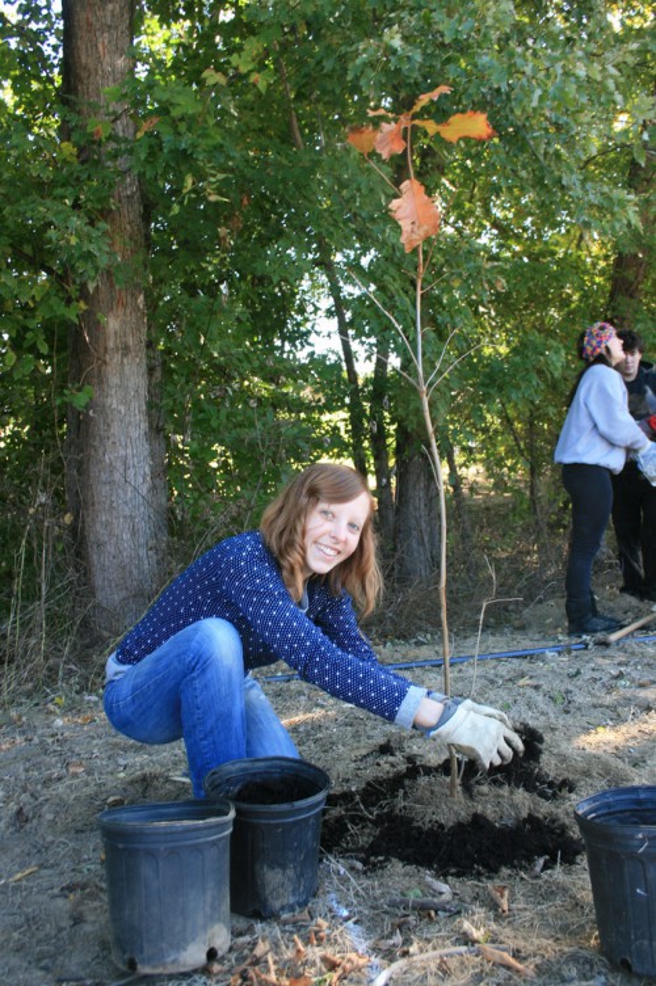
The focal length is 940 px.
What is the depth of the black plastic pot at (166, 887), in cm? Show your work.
Endpoints: (167, 802), (167, 975)
True size: about 37.8 cm
Size in pixels = 975 - 802 = 173 px
Depth = focal length * true size / size in pixels = 940 * 37.8 / 173 = 205.4 cm
